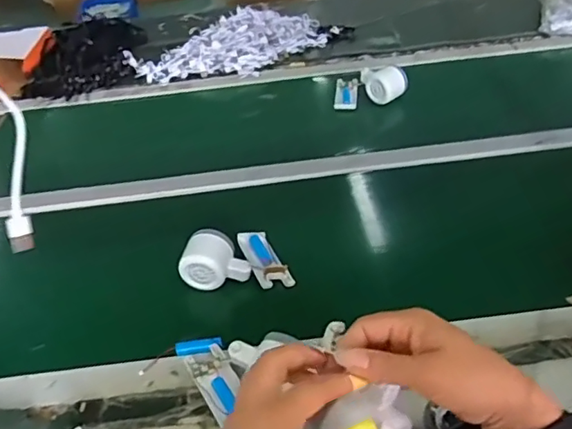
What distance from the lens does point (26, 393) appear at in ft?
1.819

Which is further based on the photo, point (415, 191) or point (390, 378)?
point (415, 191)

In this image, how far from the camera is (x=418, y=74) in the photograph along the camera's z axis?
5.410 feet

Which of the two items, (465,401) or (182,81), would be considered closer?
(465,401)

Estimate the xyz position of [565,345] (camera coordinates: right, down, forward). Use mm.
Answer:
(281, 132, 555)

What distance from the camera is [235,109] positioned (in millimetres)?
1044

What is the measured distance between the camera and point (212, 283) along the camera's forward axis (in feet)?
2.139

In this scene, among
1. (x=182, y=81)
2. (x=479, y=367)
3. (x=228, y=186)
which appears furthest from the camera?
(x=182, y=81)

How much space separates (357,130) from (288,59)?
10.59 inches

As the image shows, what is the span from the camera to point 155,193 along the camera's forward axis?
82.7 cm

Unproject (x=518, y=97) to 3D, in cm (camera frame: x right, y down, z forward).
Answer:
(64.8, -32.9, 153.6)

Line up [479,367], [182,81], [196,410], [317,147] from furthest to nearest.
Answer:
1. [182,81]
2. [317,147]
3. [196,410]
4. [479,367]

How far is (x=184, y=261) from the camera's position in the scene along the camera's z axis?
2.092 feet

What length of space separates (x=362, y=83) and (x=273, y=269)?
1.606 feet

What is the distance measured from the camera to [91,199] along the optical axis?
0.805 m

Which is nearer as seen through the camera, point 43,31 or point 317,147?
point 317,147

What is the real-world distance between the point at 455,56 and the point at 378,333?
86.1 centimetres

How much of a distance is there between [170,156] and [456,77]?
0.924 m

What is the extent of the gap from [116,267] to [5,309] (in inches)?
6.26

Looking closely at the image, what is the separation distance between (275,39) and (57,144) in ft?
1.637

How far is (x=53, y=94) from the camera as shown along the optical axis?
108.2 centimetres

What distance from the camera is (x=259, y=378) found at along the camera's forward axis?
0.362 metres

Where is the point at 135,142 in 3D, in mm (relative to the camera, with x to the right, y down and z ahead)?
(-301, -144, 1084)
